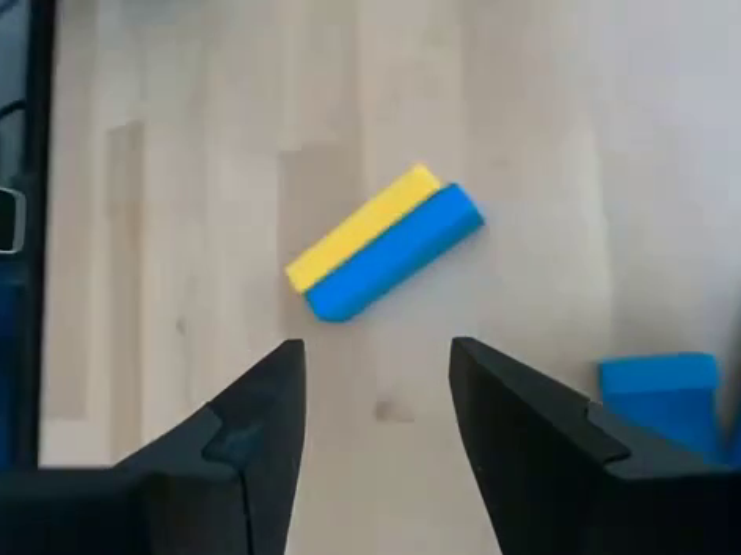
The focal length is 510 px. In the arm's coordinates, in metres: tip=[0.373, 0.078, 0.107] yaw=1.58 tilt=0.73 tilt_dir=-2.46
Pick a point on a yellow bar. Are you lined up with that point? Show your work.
Yellow bar: pixel (357, 229)
Going straight down, the gripper lands at: (481, 375)
Offset right in the image ≈ -0.040 m
Offset up in the image ≈ 0.058 m
Image right, in the arm's axes = (cos(yaw), sin(yaw)) = (cos(1.58), sin(1.58)) = (-0.009, 1.000)
Image up, in the arm's axes = (-sin(yaw), cos(yaw)) = (-1.000, -0.009)
Move = offset right · image right + offset up · image up = -0.040 · (-0.009, 1.000) + 0.058 · (-1.000, -0.009) = (-0.058, -0.041) m
New position = tip + move = (0.373, 0.078) + (-0.058, -0.041) = (0.315, 0.037) m
Distance to move = √((-0.058)² + (-0.041)²) = 0.071 m
Lined up (within 0.02 m)? 0.071 ≥ 0.02, so no
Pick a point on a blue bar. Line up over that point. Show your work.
Blue bar: pixel (393, 256)
Going straight down, the gripper lands at: (481, 375)
Offset right in the image ≈ -0.026 m
Offset up in the image ≈ 0.045 m
Image right, in the arm's axes = (cos(yaw), sin(yaw)) = (cos(1.58), sin(1.58)) = (-0.009, 1.000)
Image up, in the arm's axes = (-sin(yaw), cos(yaw)) = (-1.000, -0.009)
Move = offset right · image right + offset up · image up = -0.026 · (-0.009, 1.000) + 0.045 · (-1.000, -0.009) = (-0.045, -0.026) m
New position = tip + move = (0.373, 0.078) + (-0.045, -0.026) = (0.328, 0.052) m
Distance to move = √((-0.045)² + (-0.026)²) = 0.052 m
Already lined up (within 0.02 m)? 0.052 ≥ 0.02, so no
